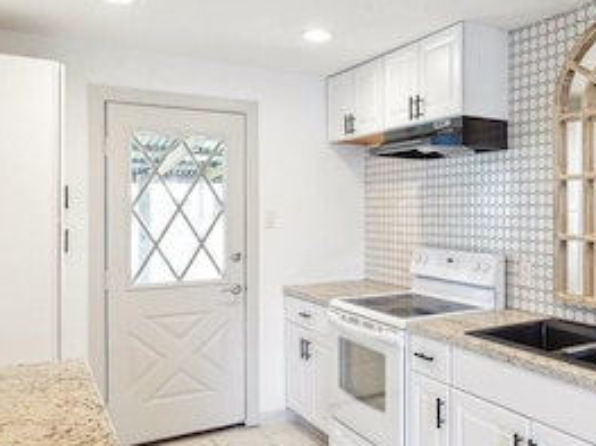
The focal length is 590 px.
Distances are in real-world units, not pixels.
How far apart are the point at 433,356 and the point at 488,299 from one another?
561mm

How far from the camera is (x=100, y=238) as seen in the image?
3.58 m

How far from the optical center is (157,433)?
3.74 m

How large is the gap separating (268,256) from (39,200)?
154 centimetres

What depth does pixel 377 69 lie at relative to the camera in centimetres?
338

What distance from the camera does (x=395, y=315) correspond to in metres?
2.83

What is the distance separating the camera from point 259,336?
3.91 meters

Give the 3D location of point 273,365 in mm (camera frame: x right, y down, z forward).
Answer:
(-113, 909, 3955)

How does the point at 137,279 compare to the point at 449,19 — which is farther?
the point at 137,279

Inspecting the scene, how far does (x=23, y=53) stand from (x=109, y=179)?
0.77 m

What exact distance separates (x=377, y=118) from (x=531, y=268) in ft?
4.18

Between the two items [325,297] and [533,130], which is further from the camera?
[325,297]

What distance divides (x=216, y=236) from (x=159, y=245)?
0.33 m

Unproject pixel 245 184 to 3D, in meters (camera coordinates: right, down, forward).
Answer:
(-0.29, -0.25, 3.86)

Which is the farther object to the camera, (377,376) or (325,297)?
(325,297)

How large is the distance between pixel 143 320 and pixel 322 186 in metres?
1.36

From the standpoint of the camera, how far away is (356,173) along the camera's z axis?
4.13 m

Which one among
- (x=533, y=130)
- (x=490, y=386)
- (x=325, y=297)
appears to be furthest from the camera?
(x=325, y=297)

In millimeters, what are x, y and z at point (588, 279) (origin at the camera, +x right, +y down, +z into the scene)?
(1228, 242, 2316)

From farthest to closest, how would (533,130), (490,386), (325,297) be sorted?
(325,297), (533,130), (490,386)

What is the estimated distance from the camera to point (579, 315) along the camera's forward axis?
239 cm

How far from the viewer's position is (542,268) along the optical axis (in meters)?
2.59

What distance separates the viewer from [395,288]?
3672 mm
